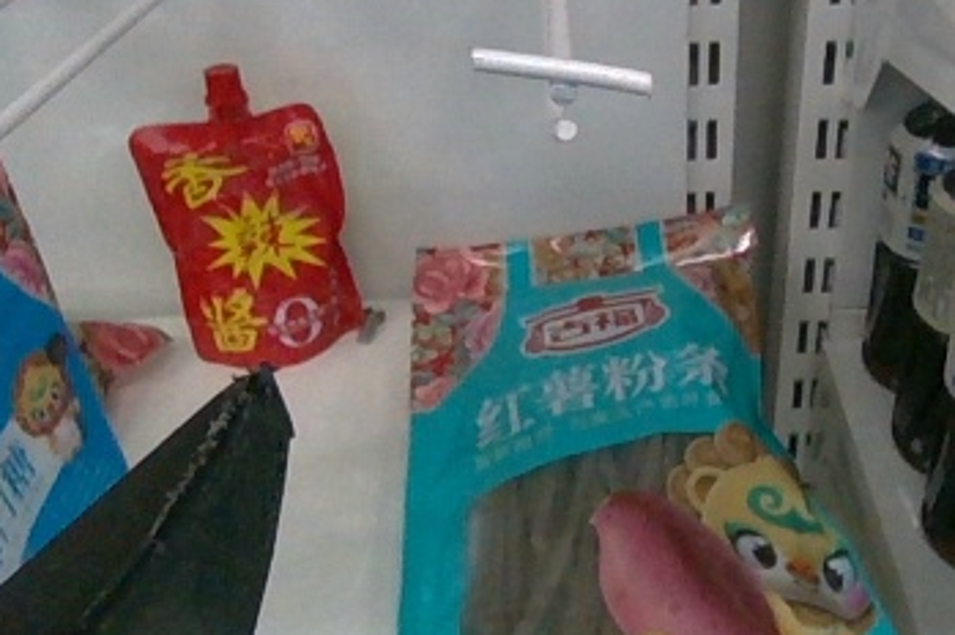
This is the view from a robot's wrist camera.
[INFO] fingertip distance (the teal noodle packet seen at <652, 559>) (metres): 0.353
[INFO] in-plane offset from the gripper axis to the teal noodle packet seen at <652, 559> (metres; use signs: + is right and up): 0.003, -0.279
